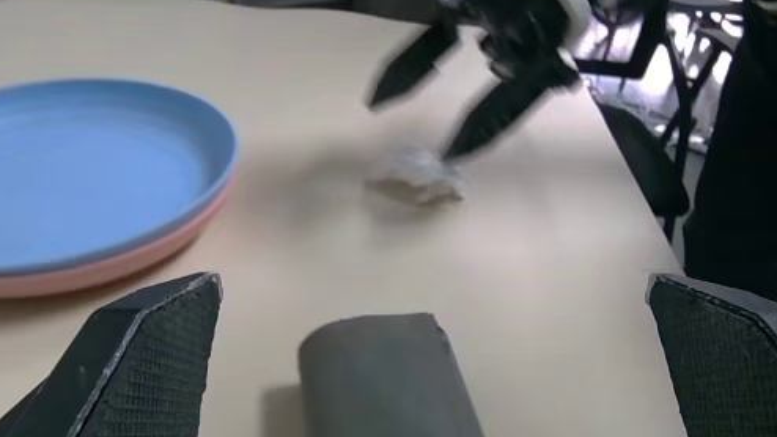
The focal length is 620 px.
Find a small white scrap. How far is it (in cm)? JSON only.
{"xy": [414, 175], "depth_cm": 37.2}
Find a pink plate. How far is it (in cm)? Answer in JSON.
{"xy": [88, 275], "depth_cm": 26.6}
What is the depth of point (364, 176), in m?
0.394
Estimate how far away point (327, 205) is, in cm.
36.5
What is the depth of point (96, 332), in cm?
7.3
